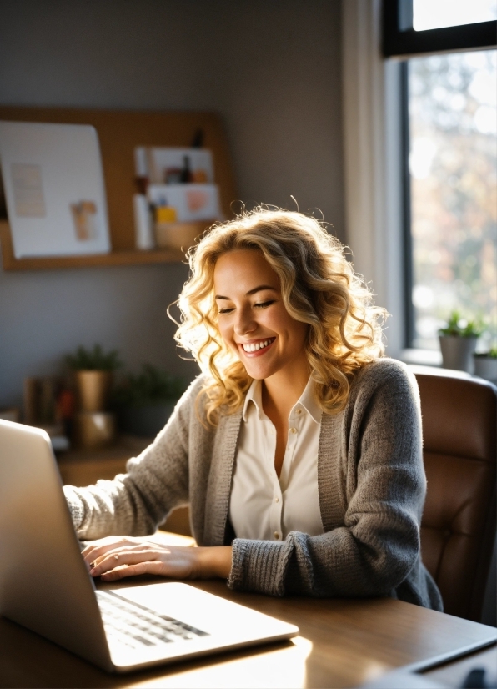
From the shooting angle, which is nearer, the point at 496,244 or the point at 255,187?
the point at 496,244

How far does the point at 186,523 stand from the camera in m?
2.79

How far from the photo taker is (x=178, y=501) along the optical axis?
74.4 inches

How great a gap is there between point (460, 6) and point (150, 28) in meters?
1.17

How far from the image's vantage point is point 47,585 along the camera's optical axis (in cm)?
113

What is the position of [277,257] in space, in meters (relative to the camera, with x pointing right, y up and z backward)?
(0.06, 0.17, -1.70)

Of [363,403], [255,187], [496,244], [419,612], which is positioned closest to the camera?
[419,612]

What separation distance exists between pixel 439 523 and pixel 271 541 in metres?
0.54

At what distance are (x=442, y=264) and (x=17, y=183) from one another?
1.53 meters

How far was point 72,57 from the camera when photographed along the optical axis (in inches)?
122

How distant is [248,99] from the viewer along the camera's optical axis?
3396 millimetres

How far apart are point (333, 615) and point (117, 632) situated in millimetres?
330

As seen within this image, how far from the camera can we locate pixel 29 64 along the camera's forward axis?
3021mm

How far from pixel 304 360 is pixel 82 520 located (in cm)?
56

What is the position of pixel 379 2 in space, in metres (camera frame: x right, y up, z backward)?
(0.46, 1.19, -2.96)

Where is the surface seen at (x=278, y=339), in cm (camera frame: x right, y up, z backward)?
(6, 1, -173)

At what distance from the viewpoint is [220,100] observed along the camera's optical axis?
136 inches

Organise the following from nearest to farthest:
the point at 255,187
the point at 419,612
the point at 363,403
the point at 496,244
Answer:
1. the point at 419,612
2. the point at 363,403
3. the point at 496,244
4. the point at 255,187

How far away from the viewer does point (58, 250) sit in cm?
300

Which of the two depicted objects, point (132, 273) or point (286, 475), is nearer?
point (286, 475)

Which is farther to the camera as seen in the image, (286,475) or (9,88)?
(9,88)

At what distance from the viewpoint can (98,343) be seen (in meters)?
3.25

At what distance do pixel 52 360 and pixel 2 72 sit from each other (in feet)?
3.40
